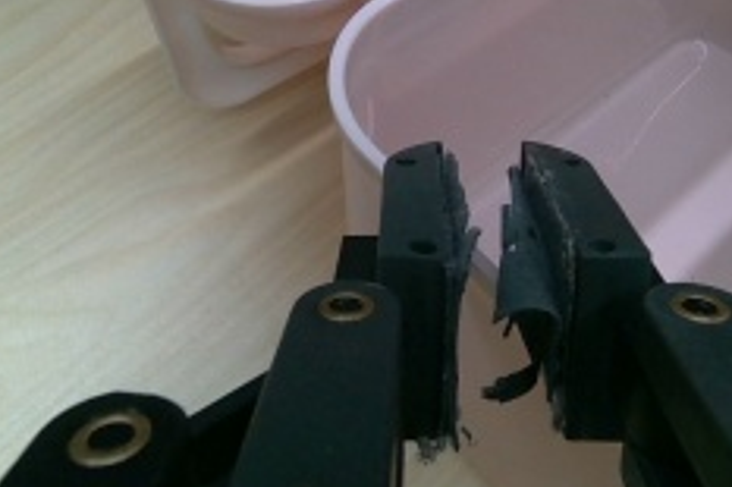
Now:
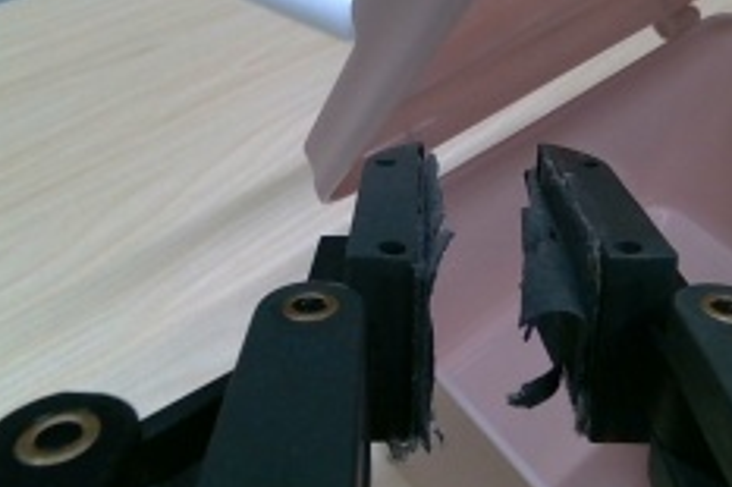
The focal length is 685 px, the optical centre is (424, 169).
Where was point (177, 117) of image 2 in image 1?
out of view
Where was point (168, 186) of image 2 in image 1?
[70, 10]
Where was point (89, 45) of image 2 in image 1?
out of view
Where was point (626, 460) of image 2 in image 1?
hidden
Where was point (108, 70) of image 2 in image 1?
out of view
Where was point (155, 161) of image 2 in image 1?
out of view
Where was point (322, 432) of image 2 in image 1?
on the gripper
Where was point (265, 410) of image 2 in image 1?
on the gripper
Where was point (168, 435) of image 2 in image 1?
on the gripper
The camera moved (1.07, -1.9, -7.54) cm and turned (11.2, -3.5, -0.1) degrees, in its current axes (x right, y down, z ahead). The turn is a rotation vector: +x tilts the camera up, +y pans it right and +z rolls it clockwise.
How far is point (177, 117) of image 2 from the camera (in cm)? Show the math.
Match in image 1: out of view, so can't triangulate
Estimated depth ≈ 41.7 cm
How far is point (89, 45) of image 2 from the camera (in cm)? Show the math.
Match in image 1: out of view, so can't triangulate
Estimated depth ≈ 46.2 cm
